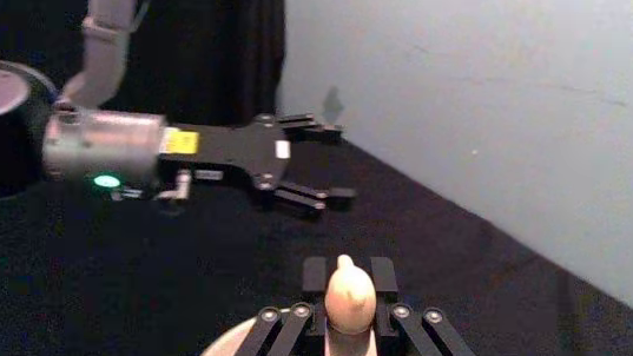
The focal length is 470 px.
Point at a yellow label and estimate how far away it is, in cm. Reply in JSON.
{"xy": [180, 142], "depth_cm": 35.4}
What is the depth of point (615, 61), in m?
0.41
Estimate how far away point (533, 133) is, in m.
0.50
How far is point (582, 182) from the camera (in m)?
0.45
